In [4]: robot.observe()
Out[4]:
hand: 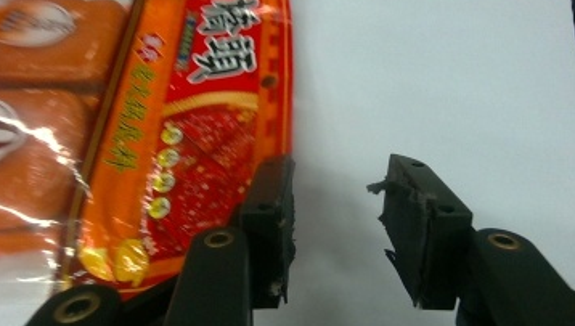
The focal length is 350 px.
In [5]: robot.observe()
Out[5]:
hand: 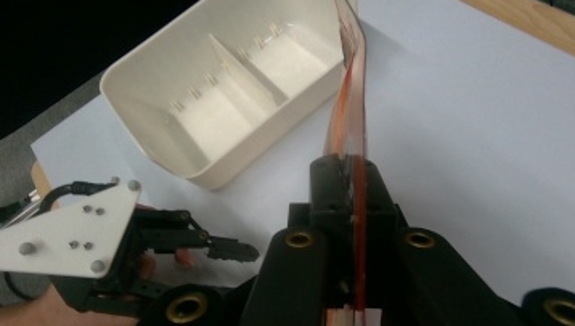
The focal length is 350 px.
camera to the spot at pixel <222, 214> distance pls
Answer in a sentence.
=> The spot at pixel <222, 214> appears at a camera distance of 0.352 m.
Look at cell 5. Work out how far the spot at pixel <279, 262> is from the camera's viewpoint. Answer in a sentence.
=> The distance from the camera to the spot at pixel <279, 262> is 0.066 m.
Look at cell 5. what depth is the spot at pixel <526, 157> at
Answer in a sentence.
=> Measured from the camera, the spot at pixel <526, 157> is 0.297 m away.
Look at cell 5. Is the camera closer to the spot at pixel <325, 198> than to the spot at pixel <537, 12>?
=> yes
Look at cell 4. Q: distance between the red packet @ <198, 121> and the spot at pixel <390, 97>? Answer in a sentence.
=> The 3D distance between the red packet @ <198, 121> and the spot at pixel <390, 97> comes to 0.104 m.
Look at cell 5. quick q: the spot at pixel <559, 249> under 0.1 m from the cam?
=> no
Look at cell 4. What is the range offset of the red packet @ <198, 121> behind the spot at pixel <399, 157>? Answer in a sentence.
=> Seen from the camera, the red packet @ <198, 121> lies further off than the spot at pixel <399, 157> by about 0.053 m.
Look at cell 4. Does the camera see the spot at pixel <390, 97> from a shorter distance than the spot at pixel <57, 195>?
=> no
